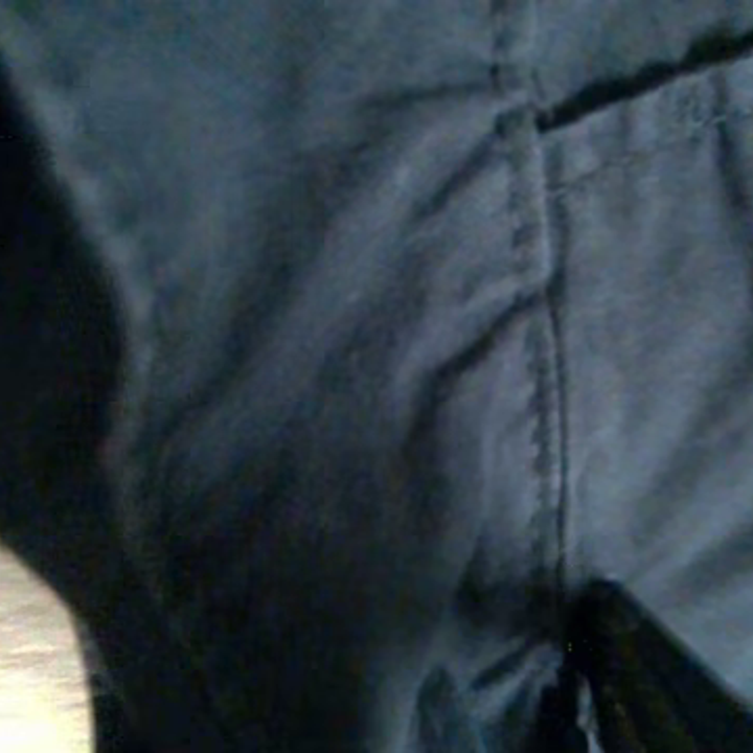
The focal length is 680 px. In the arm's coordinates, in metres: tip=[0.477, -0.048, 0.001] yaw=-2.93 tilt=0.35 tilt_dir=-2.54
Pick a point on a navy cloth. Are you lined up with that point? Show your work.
Navy cloth: pixel (400, 314)
Going straight down, the gripper lands at: (438, 585)
Gap right in the picture ≈ -0.004 m
Gap up in the picture ≈ 0.041 m
Picture right, in the arm's axes = (cos(yaw), sin(yaw)) = (cos(-2.93), sin(-2.93)) = (-0.978, -0.210)
Picture up, in the arm's axes = (-sin(yaw), cos(yaw)) = (0.210, -0.978)
Move = gap right × picture right + gap up × picture up = -0.004 × (-0.978, -0.210) + 0.041 × (0.210, -0.978) = (0.013, -0.039) m
Goal = tip + move = (0.477, -0.048) + (0.013, -0.039) = (0.490, -0.087) m
Distance to move = √(0.013² + (-0.039)²) = 0.041 m
Lined up (within 0.02 m)? 0.041 ≥ 0.02, so no
